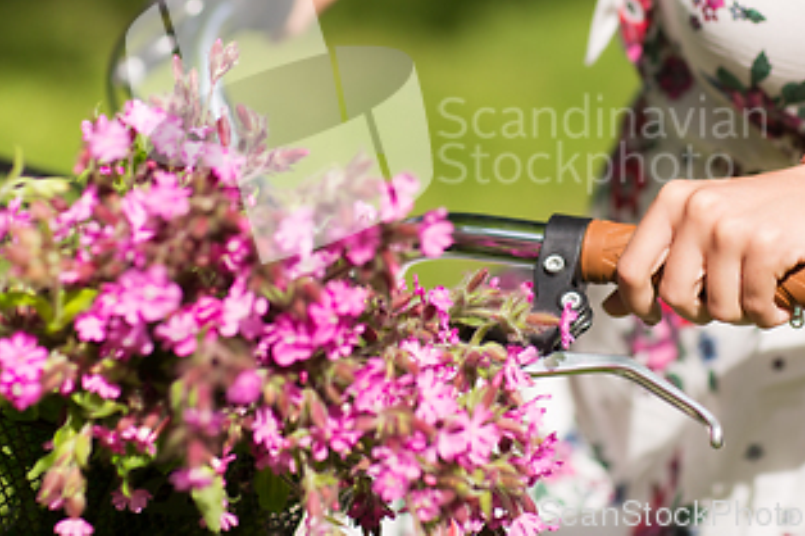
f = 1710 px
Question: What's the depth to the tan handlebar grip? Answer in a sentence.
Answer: From the lens, the tan handlebar grip is about 777 mm away.

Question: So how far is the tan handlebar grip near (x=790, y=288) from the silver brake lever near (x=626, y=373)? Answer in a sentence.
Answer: The tan handlebar grip near (x=790, y=288) and the silver brake lever near (x=626, y=373) are 84 mm apart.

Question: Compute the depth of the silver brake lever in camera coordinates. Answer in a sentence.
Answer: Judging by eye, the silver brake lever is 769 mm from the camera.

